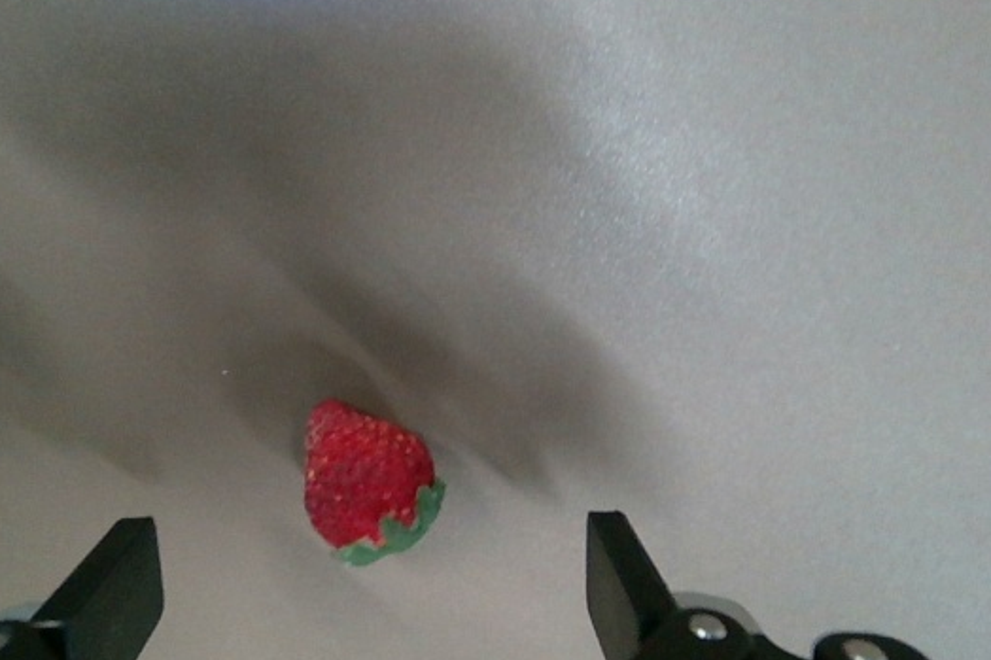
**Am I supposed to move up or down in my camera frame to point at the small red strawberry?**
up

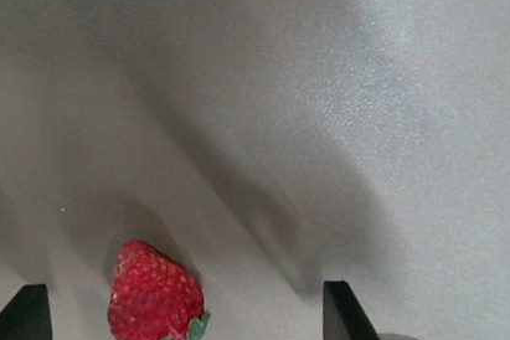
**Am I supposed to move up or down in my camera frame to point at the strawberry?**
up

